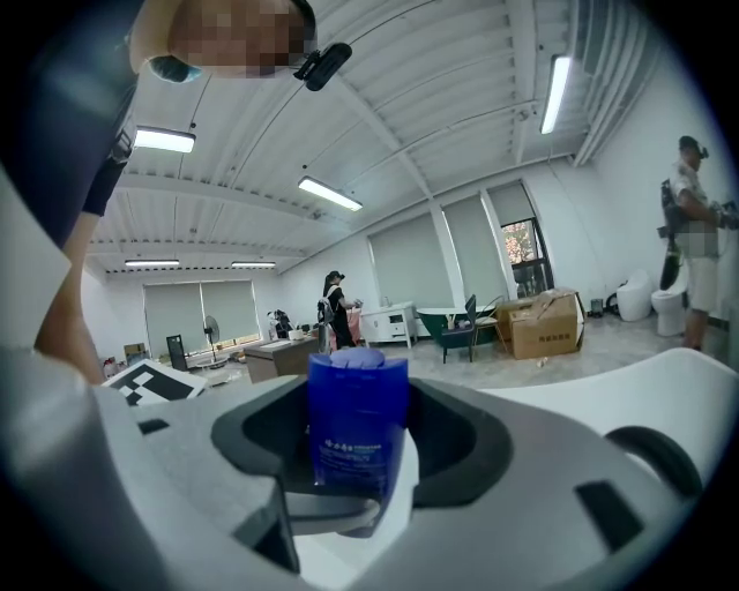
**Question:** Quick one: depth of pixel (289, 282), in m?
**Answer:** 5.23 m.

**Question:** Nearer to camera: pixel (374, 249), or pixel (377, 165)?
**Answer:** Pixel (377, 165).

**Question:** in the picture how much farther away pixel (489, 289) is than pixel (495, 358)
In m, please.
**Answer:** 0.95 m.

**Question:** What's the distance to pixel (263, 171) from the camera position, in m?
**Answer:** 1.70 m.

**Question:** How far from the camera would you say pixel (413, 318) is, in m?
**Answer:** 3.27 m.

